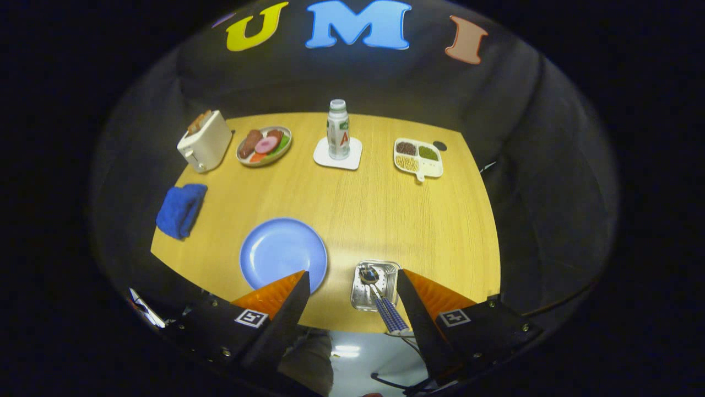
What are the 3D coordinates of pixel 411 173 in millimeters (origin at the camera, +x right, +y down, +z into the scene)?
(165, -109, 518)

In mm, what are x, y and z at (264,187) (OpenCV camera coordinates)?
(-258, -59, 457)

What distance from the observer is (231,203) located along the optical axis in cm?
42.0

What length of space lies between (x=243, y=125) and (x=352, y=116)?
493 mm

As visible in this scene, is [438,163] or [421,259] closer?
[421,259]

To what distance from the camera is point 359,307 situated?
31.8cm

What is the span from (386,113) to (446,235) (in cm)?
57.6

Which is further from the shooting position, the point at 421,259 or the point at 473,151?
the point at 473,151

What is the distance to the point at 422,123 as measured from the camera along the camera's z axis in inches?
26.07

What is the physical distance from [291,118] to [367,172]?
0.461 meters

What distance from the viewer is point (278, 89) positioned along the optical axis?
53.9 cm

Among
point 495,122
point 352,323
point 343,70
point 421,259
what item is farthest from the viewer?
point 495,122

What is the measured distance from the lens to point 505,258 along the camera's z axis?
0.429m

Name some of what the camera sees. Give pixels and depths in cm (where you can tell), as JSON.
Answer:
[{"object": "bottle", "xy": [339, 128], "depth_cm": 40.7}, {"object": "white toaster", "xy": [204, 141]}, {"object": "wooden table", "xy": [385, 215], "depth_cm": 43.8}, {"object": "small dark disc", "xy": [439, 145], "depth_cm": 60.6}, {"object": "white coaster", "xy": [352, 158], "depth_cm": 52.5}, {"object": "divided tray", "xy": [419, 157], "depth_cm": 53.1}]

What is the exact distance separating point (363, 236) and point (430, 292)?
31.1 cm

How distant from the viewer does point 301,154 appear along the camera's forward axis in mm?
532

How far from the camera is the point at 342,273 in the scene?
358 millimetres
